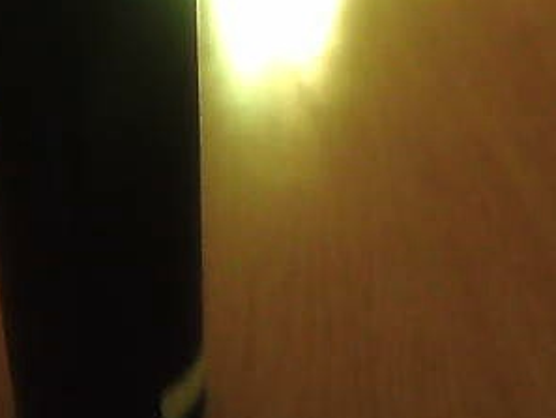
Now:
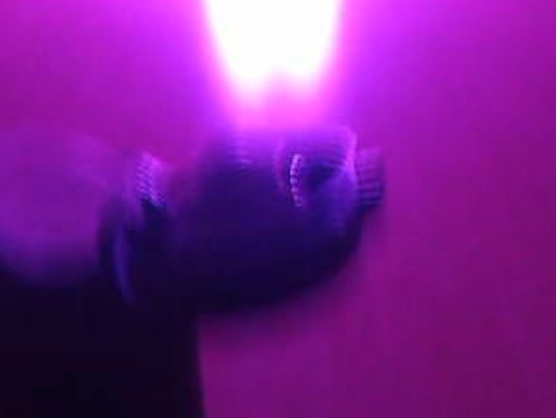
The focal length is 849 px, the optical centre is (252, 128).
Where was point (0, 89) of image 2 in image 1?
out of view
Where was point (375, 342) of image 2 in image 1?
[367, 176]
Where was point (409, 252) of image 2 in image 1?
[405, 111]
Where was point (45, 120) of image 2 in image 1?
out of view
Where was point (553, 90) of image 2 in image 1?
out of view
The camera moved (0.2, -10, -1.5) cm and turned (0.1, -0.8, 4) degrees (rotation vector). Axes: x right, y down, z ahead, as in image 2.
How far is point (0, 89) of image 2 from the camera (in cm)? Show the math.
In image 1: out of view, so can't triangulate
Estimated depth ≈ 85.4 cm
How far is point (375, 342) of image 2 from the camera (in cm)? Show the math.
In image 1: (367, 176)
Lens distortion: small
Without the rotation = (367, 176) rotated by (-0.1, 0.8, -4) degrees = (382, 169)
Shift in y = 169 − 342 = -173 px
Pixels from centre = 169 − 128 = 41 px
Depth = (focal length × move down − pixels from centre × move ahead) ÷ shift = (849 × (-10) − 41 × (-1.5)) ÷ (-173) = (-8490 − (-61.5)) ÷ (-173) = -8428.5 ÷ (-173) = 48.7 cm
